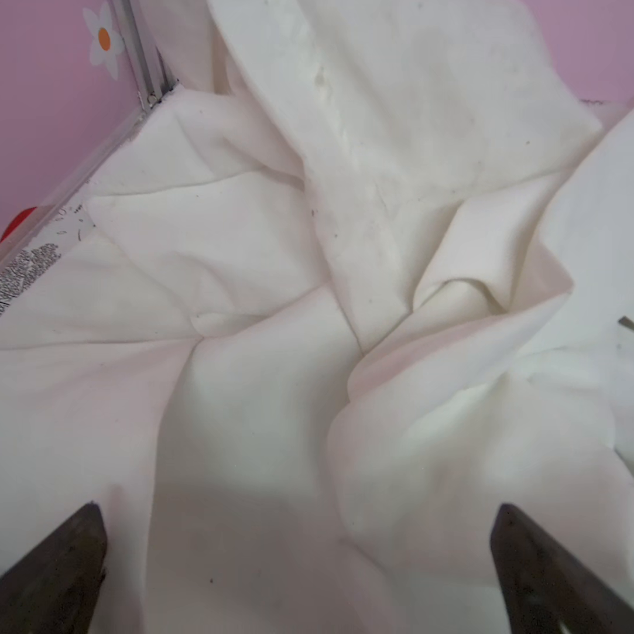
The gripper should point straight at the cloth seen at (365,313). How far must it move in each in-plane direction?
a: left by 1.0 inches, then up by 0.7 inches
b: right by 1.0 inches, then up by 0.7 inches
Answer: b
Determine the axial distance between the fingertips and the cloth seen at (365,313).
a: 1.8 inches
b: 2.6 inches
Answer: b
